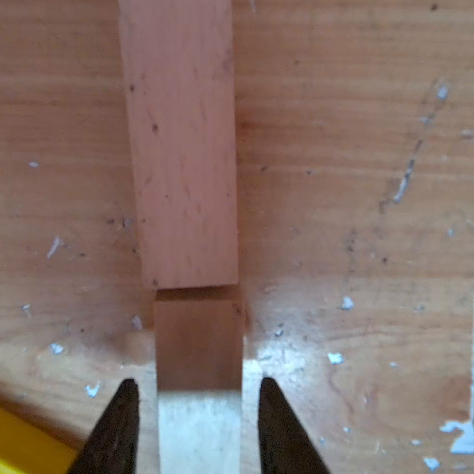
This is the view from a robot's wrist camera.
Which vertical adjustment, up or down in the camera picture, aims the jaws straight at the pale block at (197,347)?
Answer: Up
